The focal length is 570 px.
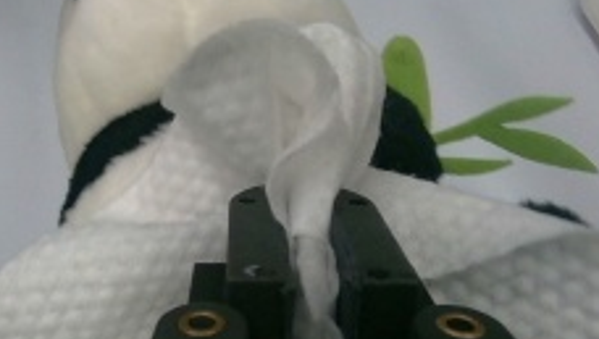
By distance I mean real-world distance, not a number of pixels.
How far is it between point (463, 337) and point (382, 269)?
0.049 ft

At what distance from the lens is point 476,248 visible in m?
0.102

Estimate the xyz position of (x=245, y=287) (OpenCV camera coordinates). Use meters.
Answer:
(-0.007, 0.016, 0.075)

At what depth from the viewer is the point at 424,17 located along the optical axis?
1.208 feet

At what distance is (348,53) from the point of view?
0.338 feet

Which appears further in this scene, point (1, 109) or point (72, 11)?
point (1, 109)

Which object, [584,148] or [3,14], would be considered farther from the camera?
[3,14]

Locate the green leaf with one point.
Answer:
(500, 137)

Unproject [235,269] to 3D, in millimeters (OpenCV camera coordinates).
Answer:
(-9, 14, 77)

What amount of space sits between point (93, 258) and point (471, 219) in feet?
0.232

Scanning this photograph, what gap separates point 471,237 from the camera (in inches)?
4.10

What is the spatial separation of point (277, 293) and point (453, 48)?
0.306m

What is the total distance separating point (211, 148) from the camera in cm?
11.5

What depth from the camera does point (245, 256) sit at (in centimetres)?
8.1

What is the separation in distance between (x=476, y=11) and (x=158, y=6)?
263mm

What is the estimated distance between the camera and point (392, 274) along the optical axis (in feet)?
0.258

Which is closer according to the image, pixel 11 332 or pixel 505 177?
pixel 11 332

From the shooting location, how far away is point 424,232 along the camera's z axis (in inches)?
4.36
